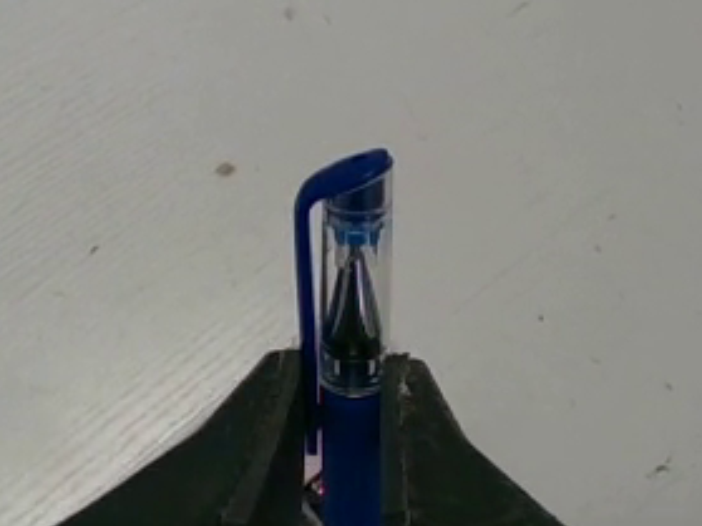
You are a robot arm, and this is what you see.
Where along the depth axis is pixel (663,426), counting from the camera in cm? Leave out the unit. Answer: 35.1
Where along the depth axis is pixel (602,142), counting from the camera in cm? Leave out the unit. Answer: 39.1
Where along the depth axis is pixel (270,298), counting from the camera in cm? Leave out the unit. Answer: 35.0
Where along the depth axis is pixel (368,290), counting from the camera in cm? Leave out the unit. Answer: 13.2
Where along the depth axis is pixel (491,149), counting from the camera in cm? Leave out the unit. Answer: 38.3
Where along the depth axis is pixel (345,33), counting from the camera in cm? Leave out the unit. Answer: 39.4
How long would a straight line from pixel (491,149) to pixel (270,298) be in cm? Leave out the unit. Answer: 10.6
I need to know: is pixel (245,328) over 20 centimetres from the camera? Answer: Yes.
